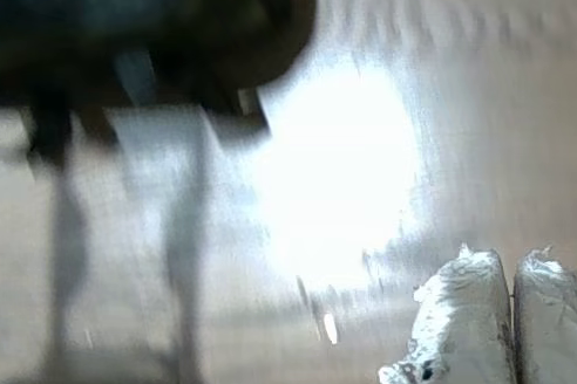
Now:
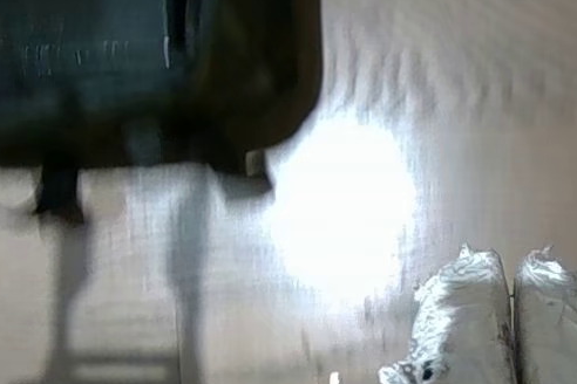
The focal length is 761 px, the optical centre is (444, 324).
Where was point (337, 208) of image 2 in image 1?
[332, 148]
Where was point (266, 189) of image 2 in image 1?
[261, 127]
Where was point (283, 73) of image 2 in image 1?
[276, 5]
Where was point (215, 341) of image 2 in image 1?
[210, 281]
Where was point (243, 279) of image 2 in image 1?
[238, 220]
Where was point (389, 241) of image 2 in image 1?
[386, 181]
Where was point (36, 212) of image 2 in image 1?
[27, 150]
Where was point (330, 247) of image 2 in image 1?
[325, 187]
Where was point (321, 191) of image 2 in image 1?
[318, 131]
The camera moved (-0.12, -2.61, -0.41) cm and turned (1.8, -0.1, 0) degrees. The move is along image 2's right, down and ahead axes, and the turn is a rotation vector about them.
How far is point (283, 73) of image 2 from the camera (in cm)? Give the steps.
Same point in image 1: (276, 5)
Lens distortion: small
With the camera's turn undone = (276, 5) rotated by (-1.8, 0.1, 0) degrees = (279, 33)
Shift in y = 33 - 73 = -40 px
Pixels from centre = 33 - 324 = -291 px
Depth = (focal length · move down - pixels from centre · move ahead) / shift = (761 · (-2.61) - (-291) · (-0.41)) / (-40) = (-1986.21 - 119.31) / (-40) = -2105.52 / (-40) = 52.6 cm
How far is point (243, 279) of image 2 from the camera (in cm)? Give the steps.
Same point in image 1: (238, 220)
Lens distortion: small
With the camera's turn undone = (238, 220) rotated by (-1.8, 0.1, 0) degrees = (240, 244)
Shift in y = 244 - 279 = -35 px
Pixels from centre = 244 - 324 = -80 px
Depth = (focal length · move down - pixels from centre · move ahead) / shift = (761 · (-2.61) - (-80) · (-0.41)) / (-35) = (-1986.21 - 32.8) / (-35) = -2019.01 / (-35) = 57.7 cm
